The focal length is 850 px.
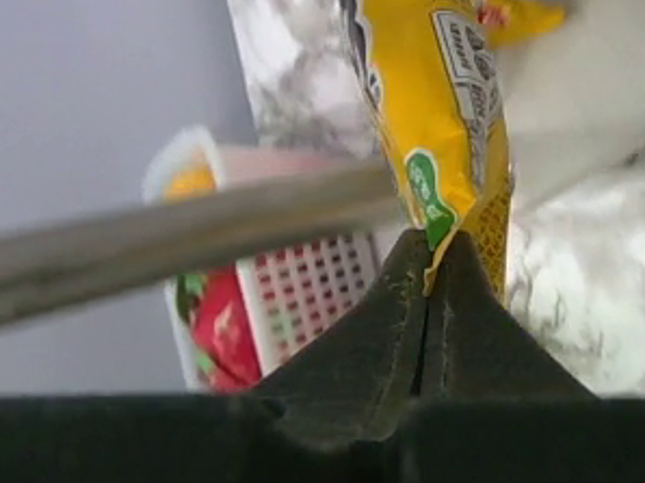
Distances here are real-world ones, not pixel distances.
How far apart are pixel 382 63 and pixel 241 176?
0.415 meters

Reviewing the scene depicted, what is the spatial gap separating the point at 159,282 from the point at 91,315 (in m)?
0.536

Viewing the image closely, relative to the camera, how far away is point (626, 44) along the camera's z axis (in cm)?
23.8

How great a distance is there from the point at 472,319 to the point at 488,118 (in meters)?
0.042

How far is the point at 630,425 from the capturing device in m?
0.033

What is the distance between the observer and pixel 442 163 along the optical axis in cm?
13.1

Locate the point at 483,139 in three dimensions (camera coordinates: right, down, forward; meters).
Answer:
(0.025, -0.016, 0.131)

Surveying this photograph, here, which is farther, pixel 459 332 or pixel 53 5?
pixel 53 5

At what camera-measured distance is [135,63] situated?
2.600ft

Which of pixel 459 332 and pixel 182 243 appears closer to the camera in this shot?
pixel 459 332

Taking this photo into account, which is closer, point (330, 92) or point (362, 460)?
point (362, 460)

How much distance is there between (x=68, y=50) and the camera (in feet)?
2.538

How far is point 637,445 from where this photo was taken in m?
0.032

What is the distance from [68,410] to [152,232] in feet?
0.746

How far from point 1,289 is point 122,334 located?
55.8 cm

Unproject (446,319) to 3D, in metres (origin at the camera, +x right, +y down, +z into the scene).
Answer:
(0.015, 0.009, 0.103)

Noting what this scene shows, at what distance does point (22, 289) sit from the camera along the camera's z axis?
0.807ft

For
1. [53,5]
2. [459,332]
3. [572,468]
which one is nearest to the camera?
[572,468]

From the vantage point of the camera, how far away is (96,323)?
784mm

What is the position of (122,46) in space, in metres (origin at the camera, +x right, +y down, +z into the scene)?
(-0.178, -0.176, 0.789)

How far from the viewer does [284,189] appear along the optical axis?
28.4 centimetres

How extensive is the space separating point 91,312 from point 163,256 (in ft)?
1.781

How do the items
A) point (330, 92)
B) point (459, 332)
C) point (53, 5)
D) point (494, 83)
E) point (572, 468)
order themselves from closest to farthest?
1. point (572, 468)
2. point (459, 332)
3. point (494, 83)
4. point (330, 92)
5. point (53, 5)
